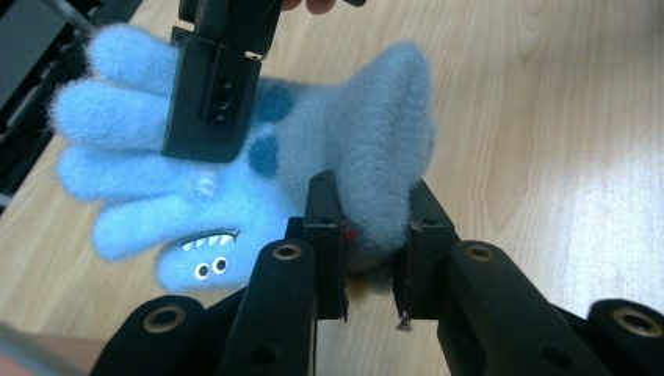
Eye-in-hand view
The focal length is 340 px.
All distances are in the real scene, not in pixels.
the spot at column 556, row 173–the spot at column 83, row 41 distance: 2134 mm
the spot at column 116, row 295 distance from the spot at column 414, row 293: 281 mm
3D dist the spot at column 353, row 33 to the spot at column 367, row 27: 14 mm
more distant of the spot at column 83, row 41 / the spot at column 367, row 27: The spot at column 83, row 41
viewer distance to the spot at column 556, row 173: 204 mm
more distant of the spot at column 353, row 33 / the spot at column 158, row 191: The spot at column 353, row 33
